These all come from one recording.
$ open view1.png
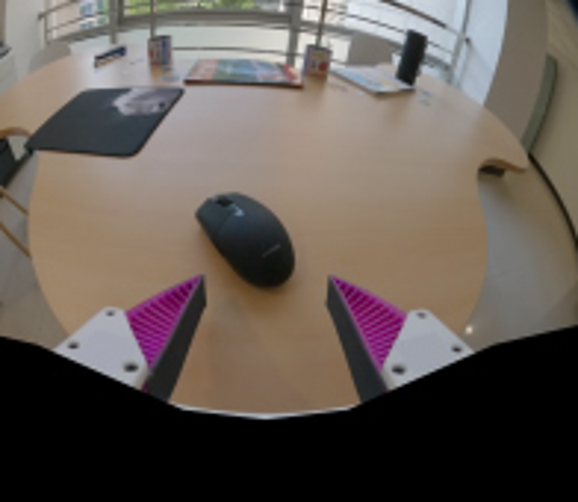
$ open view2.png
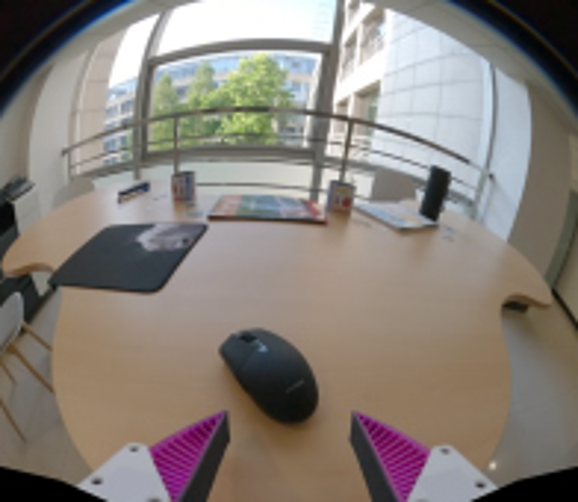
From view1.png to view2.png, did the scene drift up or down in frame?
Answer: down
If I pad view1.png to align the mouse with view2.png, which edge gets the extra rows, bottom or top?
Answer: top
